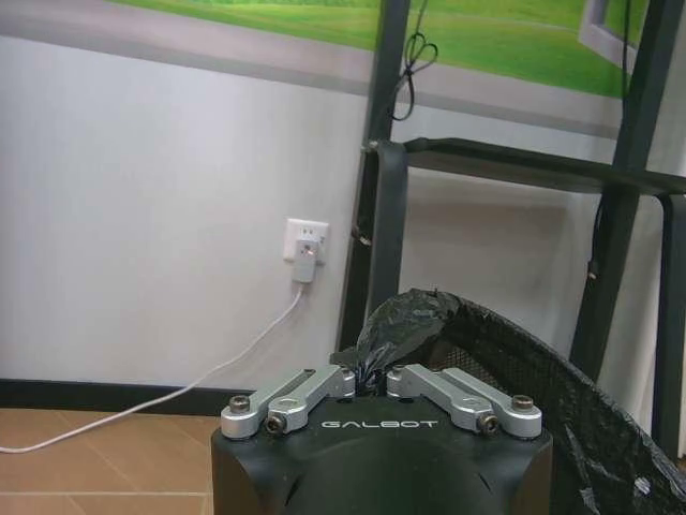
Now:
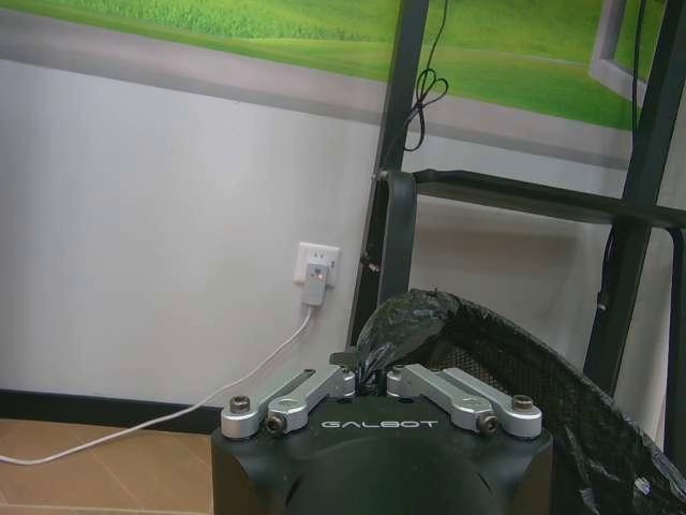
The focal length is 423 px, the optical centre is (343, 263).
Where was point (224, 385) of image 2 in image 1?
[215, 366]
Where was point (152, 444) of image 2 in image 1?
[145, 428]
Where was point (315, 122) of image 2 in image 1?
[301, 94]
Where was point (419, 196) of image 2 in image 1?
[410, 168]
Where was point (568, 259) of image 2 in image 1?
[558, 229]
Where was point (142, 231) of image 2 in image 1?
[124, 211]
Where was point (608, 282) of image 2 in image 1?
[598, 251]
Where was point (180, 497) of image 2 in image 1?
[177, 478]
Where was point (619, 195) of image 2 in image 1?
[609, 163]
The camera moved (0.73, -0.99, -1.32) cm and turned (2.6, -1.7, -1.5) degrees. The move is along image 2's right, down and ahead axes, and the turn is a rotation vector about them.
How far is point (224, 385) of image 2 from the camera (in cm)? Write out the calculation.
Same point in image 1: (215, 366)
Lens distortion: small
Corrected for the turn = (215, 366) rotated by (-2.6, 1.7, 1.5) degrees = (224, 382)
Parallax in y = 382 - 385 = -3 px, too small to triangulate
Depth by eye: about 89.8 cm
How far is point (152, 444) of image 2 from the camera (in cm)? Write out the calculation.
Same point in image 1: (145, 428)
Lens distortion: small
Corrected for the turn = (145, 428) rotated by (-2.6, 1.7, 1.5) degrees = (152, 443)
Parallax in y = 443 - 444 = -1 px, too small to triangulate
Depth by eye: about 83.6 cm
